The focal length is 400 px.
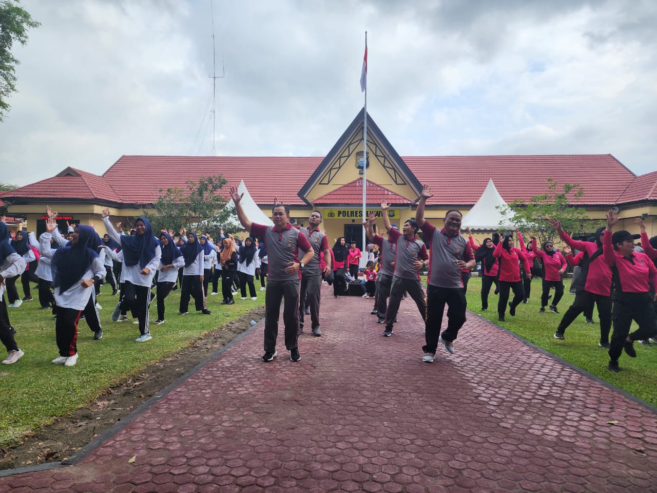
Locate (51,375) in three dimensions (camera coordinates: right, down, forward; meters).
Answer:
(-3.67, 1.71, 5.34)

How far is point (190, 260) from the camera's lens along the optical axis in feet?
32.9

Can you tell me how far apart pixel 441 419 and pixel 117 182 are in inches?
1151

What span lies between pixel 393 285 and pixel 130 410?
202 inches

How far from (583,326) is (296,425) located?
8251mm

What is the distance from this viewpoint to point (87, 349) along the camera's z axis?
6727 mm

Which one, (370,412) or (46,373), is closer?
(370,412)

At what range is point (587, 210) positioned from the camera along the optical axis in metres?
25.1

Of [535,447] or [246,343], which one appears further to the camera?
[246,343]

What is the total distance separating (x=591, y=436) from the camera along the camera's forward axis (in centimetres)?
379

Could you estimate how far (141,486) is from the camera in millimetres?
2934

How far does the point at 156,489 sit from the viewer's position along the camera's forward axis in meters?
2.89

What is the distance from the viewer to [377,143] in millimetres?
24906

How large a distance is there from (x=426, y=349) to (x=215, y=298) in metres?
9.66

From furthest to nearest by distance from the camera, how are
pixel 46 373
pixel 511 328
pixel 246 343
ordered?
pixel 511 328
pixel 246 343
pixel 46 373

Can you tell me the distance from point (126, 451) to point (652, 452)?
4518mm

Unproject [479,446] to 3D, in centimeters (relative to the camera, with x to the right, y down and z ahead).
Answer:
(132, 175, 354)

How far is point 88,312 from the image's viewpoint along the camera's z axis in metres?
7.05

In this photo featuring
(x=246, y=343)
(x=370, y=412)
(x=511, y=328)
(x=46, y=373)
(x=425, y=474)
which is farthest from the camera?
(x=511, y=328)

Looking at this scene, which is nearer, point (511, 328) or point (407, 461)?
point (407, 461)

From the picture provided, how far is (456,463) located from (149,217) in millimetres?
18536

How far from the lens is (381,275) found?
30.4 feet

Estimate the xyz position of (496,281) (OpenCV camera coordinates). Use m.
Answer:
(4.38, 0.91, 10.56)
